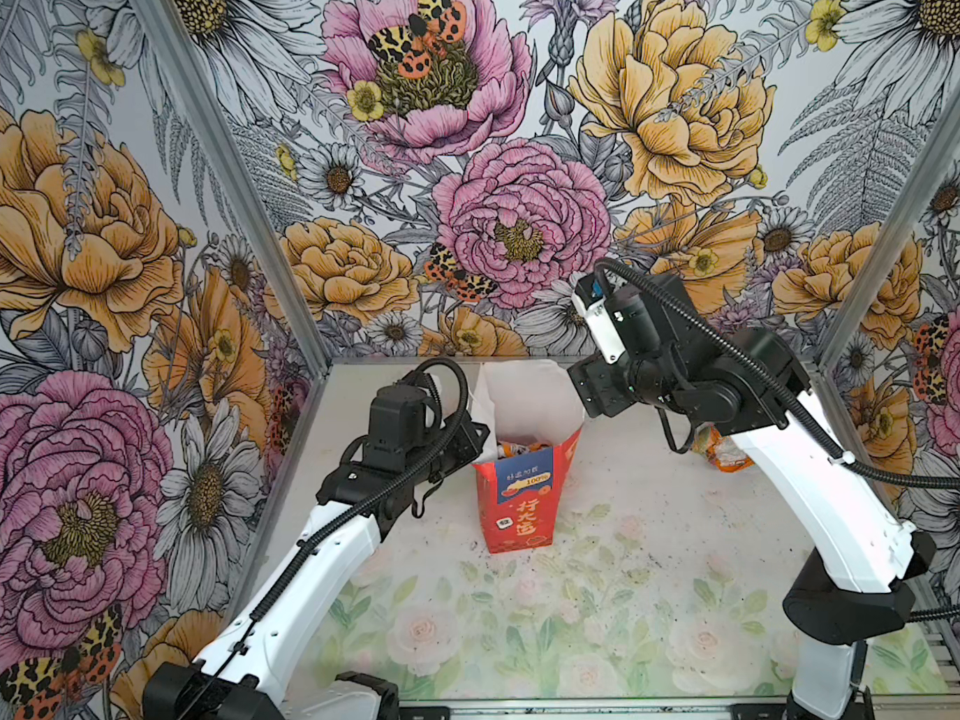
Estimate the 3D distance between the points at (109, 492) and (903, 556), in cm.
89.4
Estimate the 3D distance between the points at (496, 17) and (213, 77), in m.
0.45
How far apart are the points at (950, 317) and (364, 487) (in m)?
0.96
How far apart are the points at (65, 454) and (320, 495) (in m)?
0.34
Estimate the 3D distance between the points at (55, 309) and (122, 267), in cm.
12.0
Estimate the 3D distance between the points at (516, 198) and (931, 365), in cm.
80.4
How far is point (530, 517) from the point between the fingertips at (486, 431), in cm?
16.4
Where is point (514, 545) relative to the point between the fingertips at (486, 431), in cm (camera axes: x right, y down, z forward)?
3.5, 19.6, 9.8
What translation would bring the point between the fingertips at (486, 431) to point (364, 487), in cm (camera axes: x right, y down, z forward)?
-9.8, 4.7, -24.5
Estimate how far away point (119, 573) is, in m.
0.69
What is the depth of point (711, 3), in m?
0.77
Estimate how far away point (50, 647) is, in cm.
59.8
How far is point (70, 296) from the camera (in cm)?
62.2
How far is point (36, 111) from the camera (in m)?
0.58
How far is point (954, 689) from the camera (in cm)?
82.2
